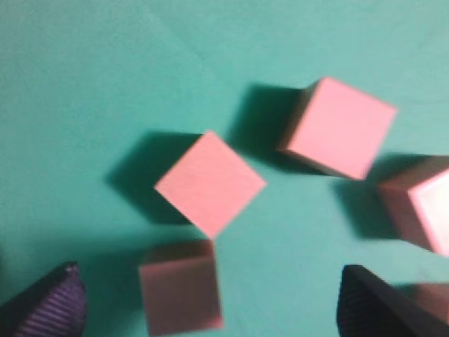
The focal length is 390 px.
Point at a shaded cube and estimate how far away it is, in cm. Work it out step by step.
Pixel: (181, 297)
Endpoints: (174, 244), (186, 332)
Size in pixels = √((186 − 174)² + (332 − 244)²) = 89 px
True size ≈ 3.6 cm
Depth = focal length × true size ÷ size in pixels = 390 × 3.6 ÷ 89 = 15.8 cm
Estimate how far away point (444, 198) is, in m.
0.15
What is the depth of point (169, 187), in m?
0.14
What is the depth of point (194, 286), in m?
0.15
